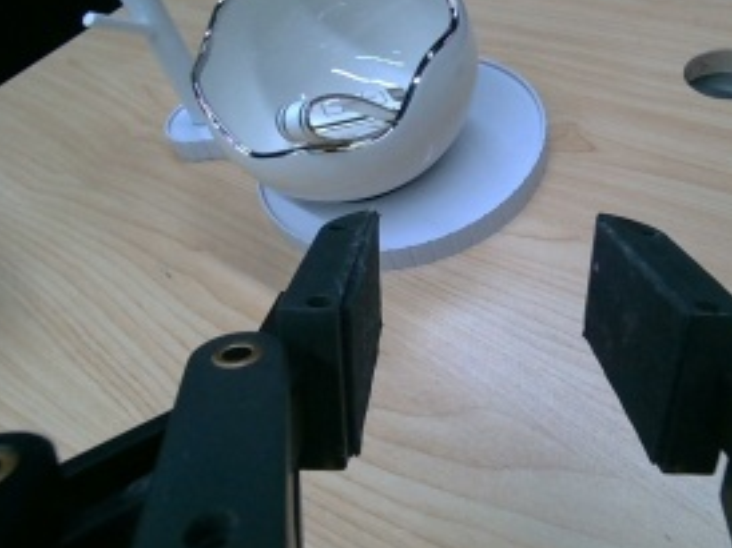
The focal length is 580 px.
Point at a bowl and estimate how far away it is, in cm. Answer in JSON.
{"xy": [332, 76], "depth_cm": 33.0}
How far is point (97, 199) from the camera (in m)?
0.375
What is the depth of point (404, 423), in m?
0.237
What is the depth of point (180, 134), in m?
0.377
